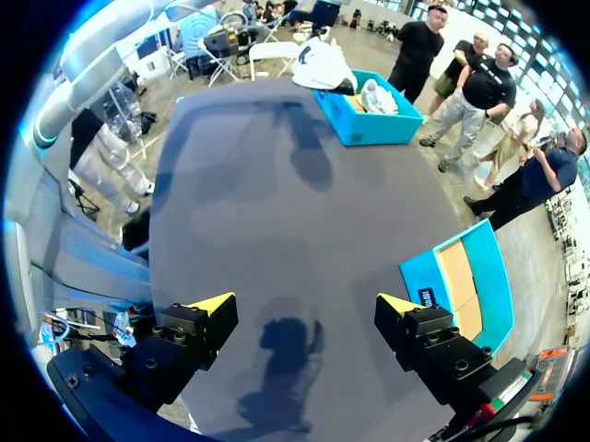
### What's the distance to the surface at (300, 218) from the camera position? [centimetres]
48.3 centimetres

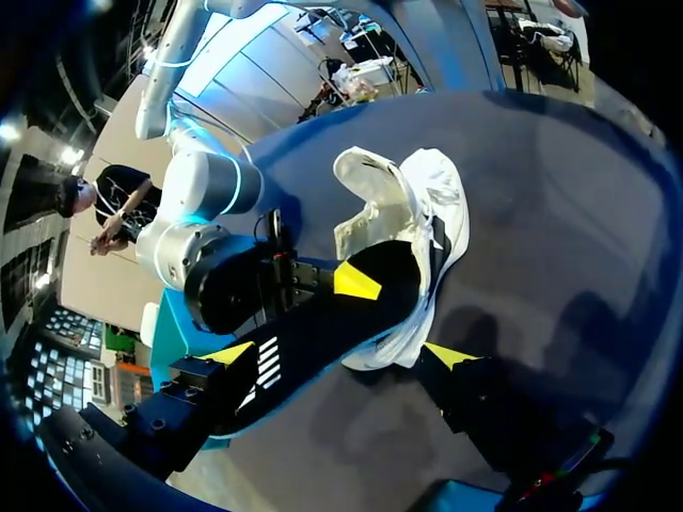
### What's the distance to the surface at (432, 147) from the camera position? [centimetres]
32.0 centimetres

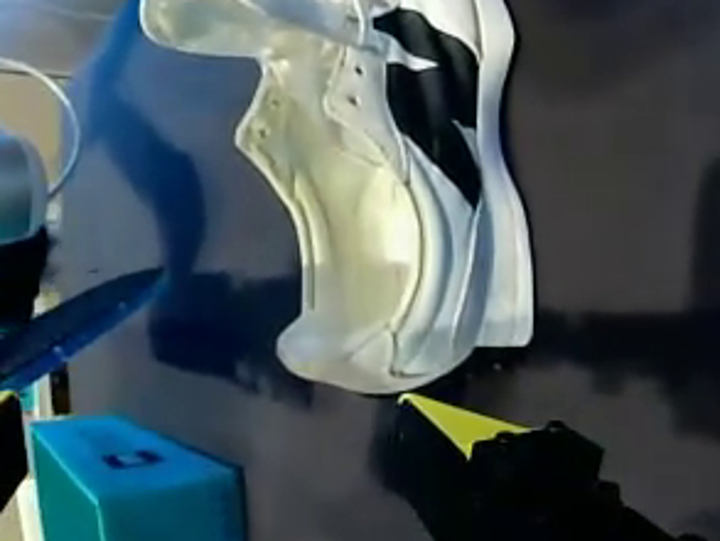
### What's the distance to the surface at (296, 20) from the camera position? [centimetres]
17.8 centimetres

